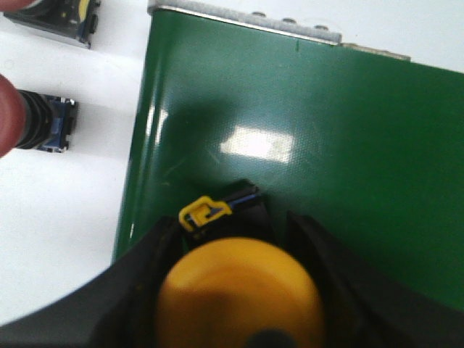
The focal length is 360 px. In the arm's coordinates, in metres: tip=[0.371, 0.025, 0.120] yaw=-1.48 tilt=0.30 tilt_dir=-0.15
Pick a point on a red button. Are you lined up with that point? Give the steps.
Red button: pixel (32, 122)
Where the gripper would land: (231, 260)
Offset right in the image ≈ -0.085 m
Offset up in the image ≈ 0.044 m
Image right, in the arm's axes = (cos(yaw), sin(yaw)) = (cos(-1.48), sin(-1.48)) = (0.091, -0.996)
Image up, in the arm's axes = (-sin(yaw), cos(yaw)) = (0.996, 0.091)
Move = offset right × image right + offset up × image up = -0.085 × (0.091, -0.996) + 0.044 × (0.996, 0.091) = (0.036, 0.089) m
Target = tip + move = (0.371, 0.025) + (0.036, 0.089) = (0.407, 0.114) m
Distance to move = √(0.036² + 0.089²) = 0.096 m
Lined up (within 0.02 m)? 0.096 ≥ 0.02, so no
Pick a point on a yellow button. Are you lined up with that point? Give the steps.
Yellow button: pixel (239, 290)
Where the gripper would land: (231, 260)
Offset right in the image ≈ -0.001 m
Offset up in the image ≈ 0.006 m, ignoring height (the point only appears below the landing spot because of the viewpoint)
Image right, in the arm's axes = (cos(yaw), sin(yaw)) = (cos(-1.48), sin(-1.48)) = (0.091, -0.996)
Image up, in the arm's axes = (-sin(yaw), cos(yaw)) = (0.996, 0.091)
Move = offset right × image right + offset up × image up = -0.001 × (0.091, -0.996) + 0.006 × (0.996, 0.091) = (0.006, 0.002) m
Target = tip + move = (0.371, 0.025) + (0.006, 0.002) = (0.377, 0.027) m
Distance to move = √(0.006² + 0.002²) = 0.006 m
Lined up (within 0.02 m)? 0.006 < 0.02, so yes
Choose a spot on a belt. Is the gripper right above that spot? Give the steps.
Belt: pixel (326, 144)
Where the gripper would land: (231, 260)
Offset right in the image ≈ 0.044 m
Offset up in the image ≈ 0.038 m
Image right, in the arm's axes = (cos(yaw), sin(yaw)) = (cos(-1.48), sin(-1.48)) = (0.091, -0.996)
Image up, in the arm's axes = (-sin(yaw), cos(yaw)) = (0.996, 0.091)
Move = offset right × image right + offset up × image up = 0.044 × (0.091, -0.996) + 0.038 × (0.996, 0.091) = (0.042, -0.040) m
Target = tip + move = (0.371, 0.025) + (0.042, -0.040) = (0.413, -0.015) m
Distance to move = √(0.042² + (-0.040)²) = 0.058 m
Lined up (within 0.02 m)? 0.058 ≥ 0.02, so no
